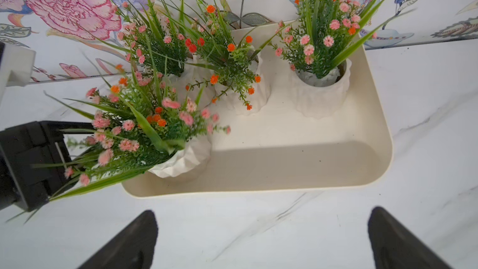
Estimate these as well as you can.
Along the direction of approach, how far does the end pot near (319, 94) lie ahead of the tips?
20.8 centimetres
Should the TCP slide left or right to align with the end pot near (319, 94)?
right
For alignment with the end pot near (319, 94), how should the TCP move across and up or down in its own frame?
right: 8.1 centimetres, down: 3.1 centimetres
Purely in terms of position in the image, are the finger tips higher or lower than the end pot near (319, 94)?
lower
